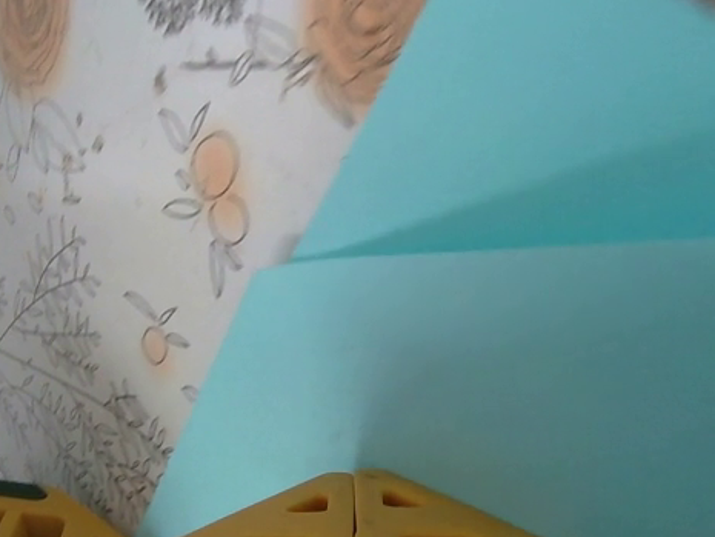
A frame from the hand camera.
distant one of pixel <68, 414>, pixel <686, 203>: pixel <68, 414>
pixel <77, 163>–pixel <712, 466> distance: 13.3 cm
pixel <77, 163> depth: 13.7 cm
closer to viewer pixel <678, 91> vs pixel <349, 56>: pixel <678, 91>
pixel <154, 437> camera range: 13.0 cm
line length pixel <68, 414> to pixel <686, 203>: 14.9 cm
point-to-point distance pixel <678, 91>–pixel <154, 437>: 11.7 cm
